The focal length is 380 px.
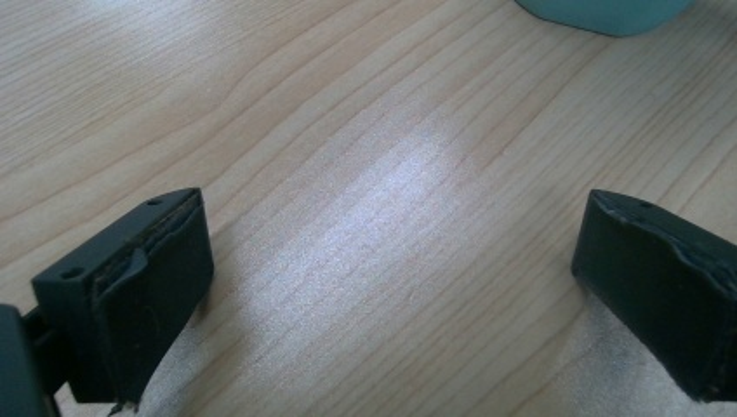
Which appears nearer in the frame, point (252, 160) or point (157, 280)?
point (157, 280)

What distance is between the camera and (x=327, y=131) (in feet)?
0.37

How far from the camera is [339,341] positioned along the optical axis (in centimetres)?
9.0

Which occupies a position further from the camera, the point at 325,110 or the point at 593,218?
the point at 325,110

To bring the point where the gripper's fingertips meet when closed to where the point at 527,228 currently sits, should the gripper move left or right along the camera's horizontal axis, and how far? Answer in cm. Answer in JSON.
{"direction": "right", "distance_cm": 3.3}

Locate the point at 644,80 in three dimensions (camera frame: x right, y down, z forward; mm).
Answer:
(90, -42, 123)

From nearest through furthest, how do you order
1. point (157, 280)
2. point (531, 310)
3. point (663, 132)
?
1. point (157, 280)
2. point (531, 310)
3. point (663, 132)

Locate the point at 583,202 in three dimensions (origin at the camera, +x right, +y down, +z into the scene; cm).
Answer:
(6.0, -0.2, 10.5)

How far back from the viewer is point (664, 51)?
12.8 cm

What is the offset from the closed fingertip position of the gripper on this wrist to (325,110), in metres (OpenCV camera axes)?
(-0.023, -0.032, 0.004)

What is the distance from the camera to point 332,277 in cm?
9.6

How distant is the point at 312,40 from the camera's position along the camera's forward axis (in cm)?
12.7

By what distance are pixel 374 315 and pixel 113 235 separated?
58mm

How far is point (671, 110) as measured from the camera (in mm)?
119

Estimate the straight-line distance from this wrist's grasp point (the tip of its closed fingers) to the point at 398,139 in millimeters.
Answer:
22

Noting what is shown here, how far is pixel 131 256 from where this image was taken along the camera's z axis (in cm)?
6.2

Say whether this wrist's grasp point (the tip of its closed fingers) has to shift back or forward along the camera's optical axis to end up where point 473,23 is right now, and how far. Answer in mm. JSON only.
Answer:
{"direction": "forward", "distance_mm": 20}

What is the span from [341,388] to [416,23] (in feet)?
0.38

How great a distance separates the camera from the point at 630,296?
7.2 centimetres

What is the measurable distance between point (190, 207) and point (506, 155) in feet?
0.28

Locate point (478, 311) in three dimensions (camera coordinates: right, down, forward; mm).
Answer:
(27, 26, 93)

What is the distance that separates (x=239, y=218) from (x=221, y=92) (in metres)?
0.04

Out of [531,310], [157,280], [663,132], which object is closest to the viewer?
[157,280]

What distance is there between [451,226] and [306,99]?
59mm

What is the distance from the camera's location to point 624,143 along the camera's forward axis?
11.3cm

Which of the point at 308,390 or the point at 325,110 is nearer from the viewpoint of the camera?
the point at 308,390

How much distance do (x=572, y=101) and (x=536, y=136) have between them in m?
0.02
